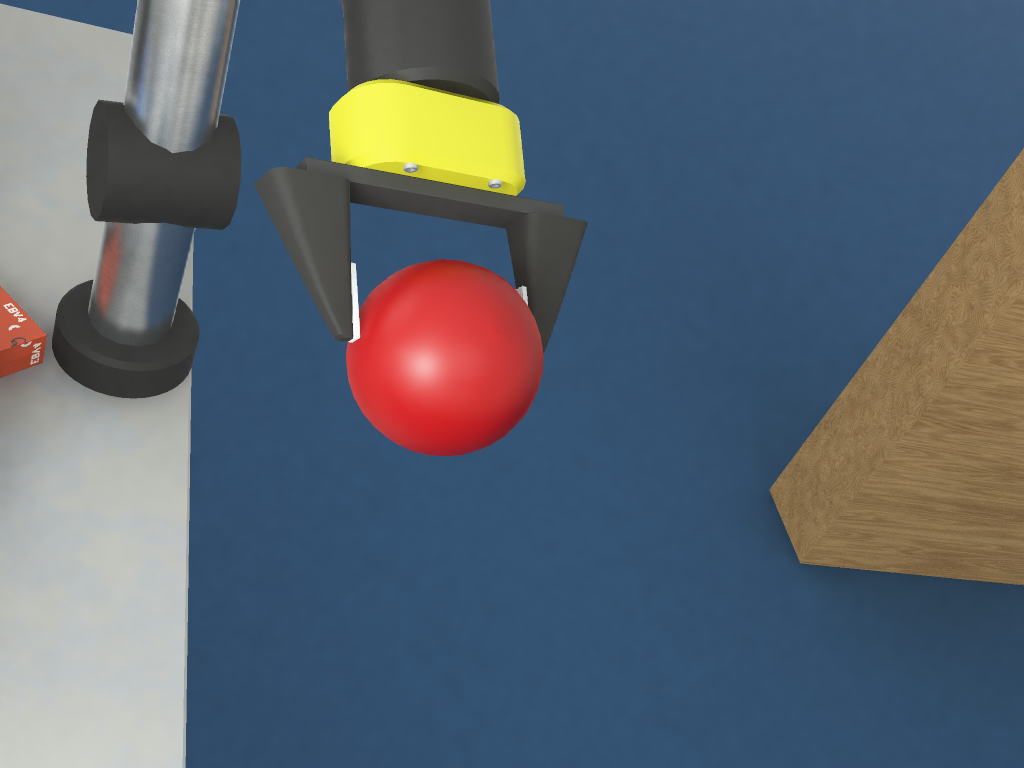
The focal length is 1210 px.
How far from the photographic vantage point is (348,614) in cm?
170.9

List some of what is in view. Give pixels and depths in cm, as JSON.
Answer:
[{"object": "ball", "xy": [445, 358], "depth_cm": 37.8}]

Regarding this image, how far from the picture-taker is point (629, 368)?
237.4 cm

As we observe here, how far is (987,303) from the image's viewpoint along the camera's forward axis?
179.7 centimetres

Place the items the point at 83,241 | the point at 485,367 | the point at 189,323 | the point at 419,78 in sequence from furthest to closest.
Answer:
the point at 83,241 > the point at 189,323 > the point at 419,78 > the point at 485,367

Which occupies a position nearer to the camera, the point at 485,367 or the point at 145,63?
the point at 485,367

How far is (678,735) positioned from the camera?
69.50 inches

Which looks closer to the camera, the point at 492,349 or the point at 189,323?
the point at 492,349

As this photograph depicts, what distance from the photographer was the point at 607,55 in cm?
341.0

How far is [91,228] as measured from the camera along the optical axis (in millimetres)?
964

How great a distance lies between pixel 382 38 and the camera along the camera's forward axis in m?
0.414

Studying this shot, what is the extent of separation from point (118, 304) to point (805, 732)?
4.579ft

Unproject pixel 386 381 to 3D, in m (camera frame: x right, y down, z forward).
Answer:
(-0.040, -0.001, 0.384)

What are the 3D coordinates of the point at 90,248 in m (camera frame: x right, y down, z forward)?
(-0.330, -0.106, 0.946)

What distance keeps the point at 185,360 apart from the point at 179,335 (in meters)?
0.020

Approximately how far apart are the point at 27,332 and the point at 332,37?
2236mm

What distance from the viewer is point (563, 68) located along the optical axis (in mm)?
3246

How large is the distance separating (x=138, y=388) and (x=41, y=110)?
353 mm
